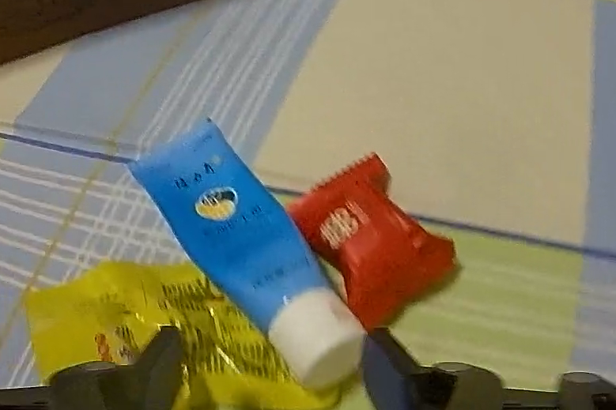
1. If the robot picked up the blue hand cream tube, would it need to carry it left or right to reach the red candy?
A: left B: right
B
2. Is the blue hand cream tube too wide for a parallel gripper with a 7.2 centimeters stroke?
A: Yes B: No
B
